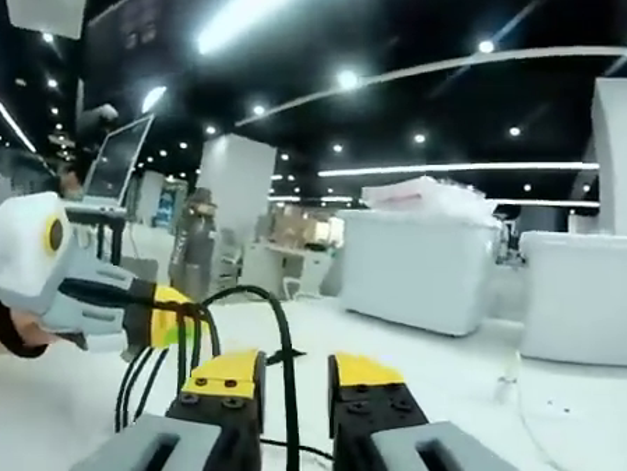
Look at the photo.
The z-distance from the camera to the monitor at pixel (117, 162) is 0.66 m.
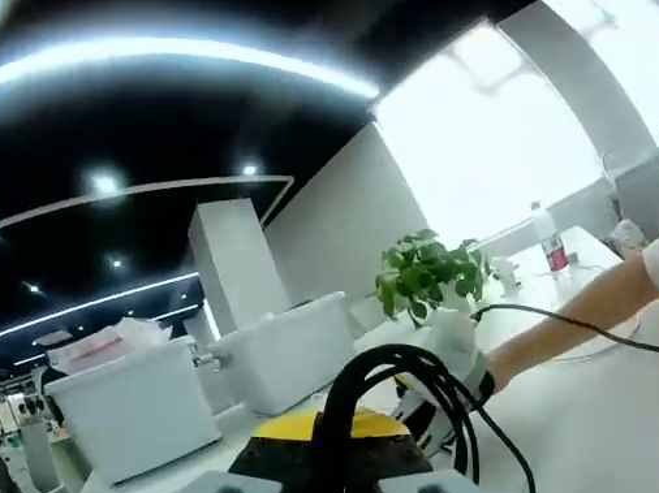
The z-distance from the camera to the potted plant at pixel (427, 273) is 0.84 m.
